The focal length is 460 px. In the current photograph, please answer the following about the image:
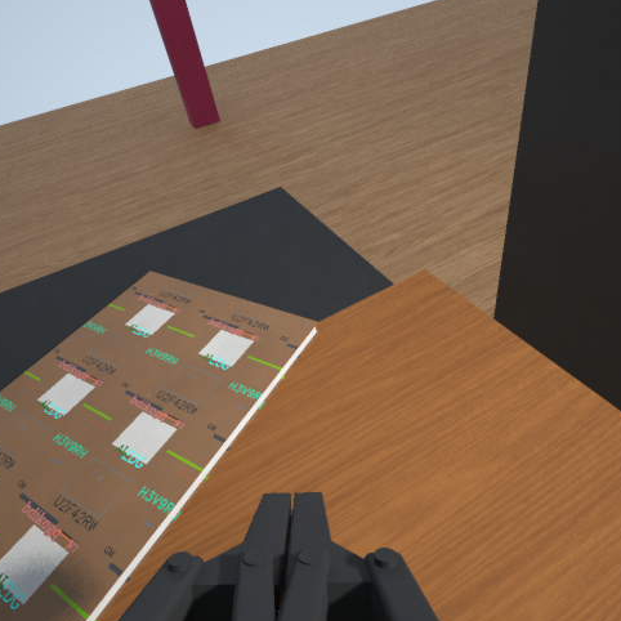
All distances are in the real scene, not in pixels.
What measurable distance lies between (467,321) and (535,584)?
155 mm

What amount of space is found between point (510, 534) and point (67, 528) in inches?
8.27

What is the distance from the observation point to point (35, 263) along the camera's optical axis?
1.973 metres

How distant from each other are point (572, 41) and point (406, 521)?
1.819ft

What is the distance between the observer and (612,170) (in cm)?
52.7

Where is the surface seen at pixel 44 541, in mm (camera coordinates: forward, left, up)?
(227, 129, -112)

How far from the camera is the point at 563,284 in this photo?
0.667m

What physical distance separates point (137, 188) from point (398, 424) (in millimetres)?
2428

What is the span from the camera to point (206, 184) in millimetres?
2284

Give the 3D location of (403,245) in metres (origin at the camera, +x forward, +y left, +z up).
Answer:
(1.642, -0.338, 0.235)

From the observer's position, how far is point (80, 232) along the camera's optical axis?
2.118 metres

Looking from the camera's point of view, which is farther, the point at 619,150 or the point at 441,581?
the point at 619,150

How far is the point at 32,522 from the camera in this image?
0.773ft

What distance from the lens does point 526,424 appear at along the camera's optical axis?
240 millimetres

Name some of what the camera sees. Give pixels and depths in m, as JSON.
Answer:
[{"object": "book", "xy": [103, 459], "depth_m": 0.257}]

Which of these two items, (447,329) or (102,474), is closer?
(102,474)

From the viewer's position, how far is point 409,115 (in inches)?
100.15
